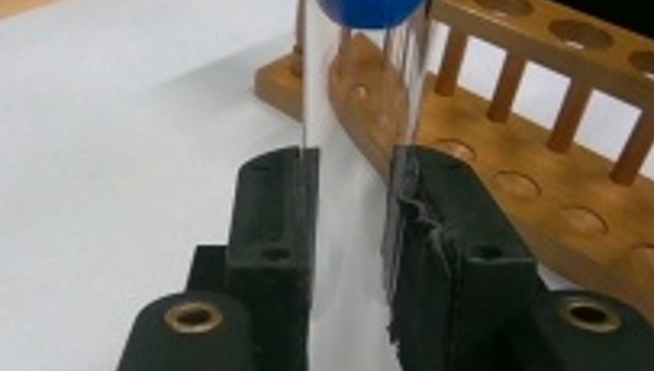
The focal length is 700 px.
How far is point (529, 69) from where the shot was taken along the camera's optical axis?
399 mm

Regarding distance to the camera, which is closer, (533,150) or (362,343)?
(362,343)

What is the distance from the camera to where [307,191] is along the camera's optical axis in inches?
3.12

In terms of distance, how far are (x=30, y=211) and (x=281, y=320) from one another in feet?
0.726

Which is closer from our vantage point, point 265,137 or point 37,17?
point 265,137

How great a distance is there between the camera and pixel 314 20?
69 millimetres

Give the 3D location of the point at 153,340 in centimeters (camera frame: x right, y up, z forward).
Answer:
(-1.7, -1.5, 6.7)

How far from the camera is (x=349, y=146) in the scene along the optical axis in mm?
73

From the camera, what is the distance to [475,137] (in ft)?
1.052

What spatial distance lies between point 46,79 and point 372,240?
30.5 centimetres

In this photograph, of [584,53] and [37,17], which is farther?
[37,17]

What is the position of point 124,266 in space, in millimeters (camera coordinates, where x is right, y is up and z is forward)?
(-75, -30, 255)

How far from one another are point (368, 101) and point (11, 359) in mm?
193

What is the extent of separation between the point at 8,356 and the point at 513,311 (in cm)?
19.4

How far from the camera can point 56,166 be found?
29.2cm

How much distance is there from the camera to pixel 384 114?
0.072m

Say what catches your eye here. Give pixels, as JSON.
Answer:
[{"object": "clear test tube", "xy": [355, 217]}]

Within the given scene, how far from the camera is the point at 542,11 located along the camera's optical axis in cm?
26.3
